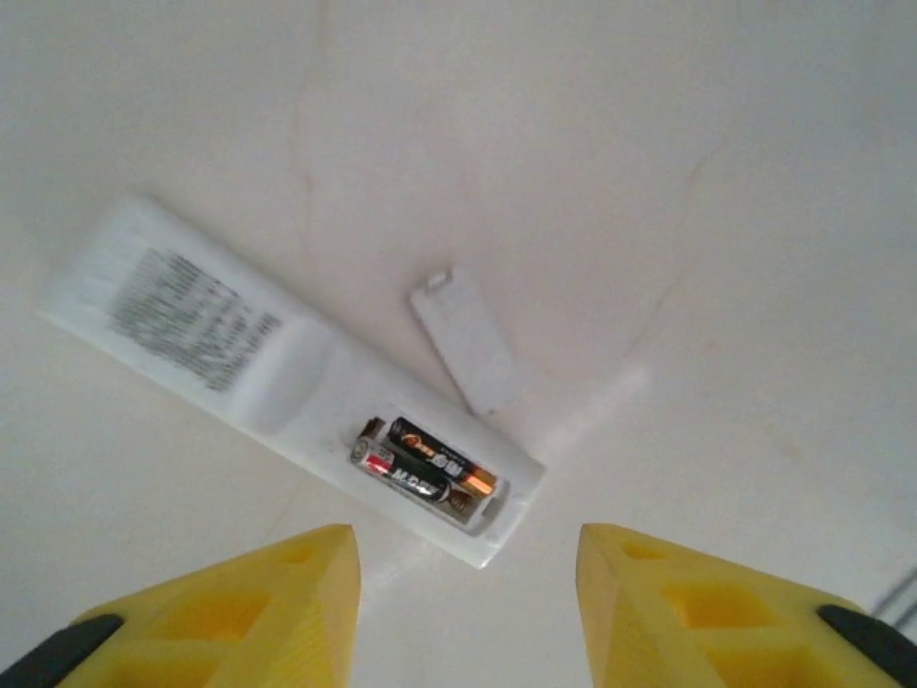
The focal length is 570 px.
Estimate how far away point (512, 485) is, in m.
0.214
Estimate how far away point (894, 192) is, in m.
0.278
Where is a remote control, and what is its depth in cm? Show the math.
Location: (215, 323)
Opposite edges: (81, 249), (525, 512)
Apparent span = sqrt((525 - 81)^2 + (512 - 249)^2) = 516 px
Physical span: about 17.5 cm
Depth = focal length * physical span / apparent span = 570 * 17.5 / 516 = 19.3 cm
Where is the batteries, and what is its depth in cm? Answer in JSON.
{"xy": [430, 472], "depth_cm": 20.9}
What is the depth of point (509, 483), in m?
0.214
